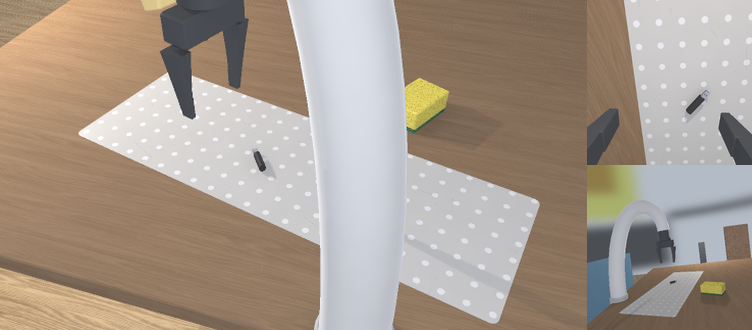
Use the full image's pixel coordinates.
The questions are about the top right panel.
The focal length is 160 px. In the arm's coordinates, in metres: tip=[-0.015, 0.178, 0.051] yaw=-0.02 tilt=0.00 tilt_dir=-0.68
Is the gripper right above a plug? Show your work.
Plug: pixel (697, 102)
Going straight down, the gripper lands at: (670, 75)
Error right in the image: about 0.045 m
Error up in the image: about -0.039 m
Image right, in the arm's axes = (cos(yaw), sin(yaw)) = (cos(-0.02), sin(-0.02)) = (1.000, -0.020)
Image up, in the arm's axes = (-sin(yaw), cos(yaw)) = (0.020, 1.000)
Move = error right * image right + error up * image up = 0.045 * (1.000, -0.020) + (-0.039) * (0.020, 1.000) = (0.044, -0.040) m
Target = tip + move = (-0.015, 0.178) + (0.044, -0.040) = (0.029, 0.138) m
Length of the move = sqrt(0.044^2 + (-0.040)^2) = 0.059 m
Lined up (within 0.02 m)? 0.059 >= 0.02, so no
